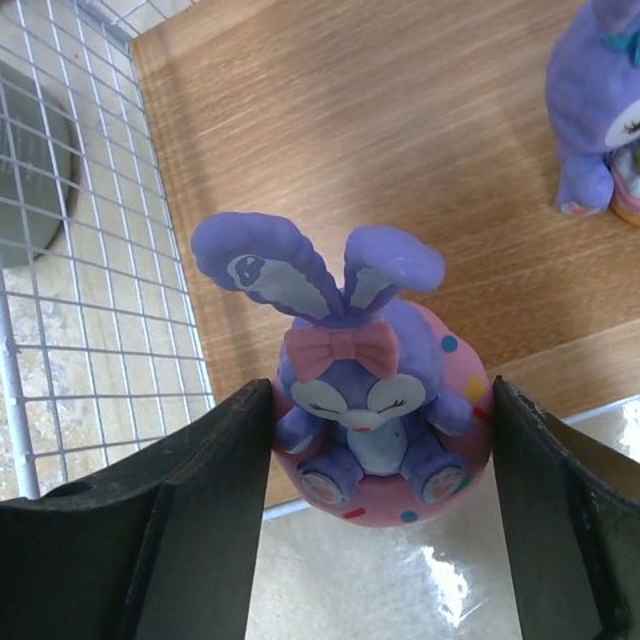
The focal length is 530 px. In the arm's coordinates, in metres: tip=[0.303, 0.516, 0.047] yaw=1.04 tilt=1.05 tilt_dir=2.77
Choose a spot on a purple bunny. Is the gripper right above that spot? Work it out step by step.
Purple bunny: pixel (627, 70)
Going straight down, the gripper lands at: (383, 391)
Error right in the picture ≈ 0.061 m
Error up in the picture ≈ 0.059 m
Picture right, in the arm's axes = (cos(yaw), sin(yaw)) = (cos(1.04), sin(1.04)) = (0.506, 0.862)
Picture up, in the arm's axes = (-sin(yaw), cos(yaw)) = (-0.862, 0.506)
Move = error right · picture right + error up · picture up = 0.061 · (0.506, 0.862) + 0.059 · (-0.862, 0.506) = (-0.020, 0.082) m
New position = tip + move = (0.303, 0.516) + (-0.020, 0.082) = (0.283, 0.598) m
Distance to move = √((-0.020)² + 0.082²) = 0.084 m
Lined up (within 0.02 m)? 0.084 ≥ 0.02, so no
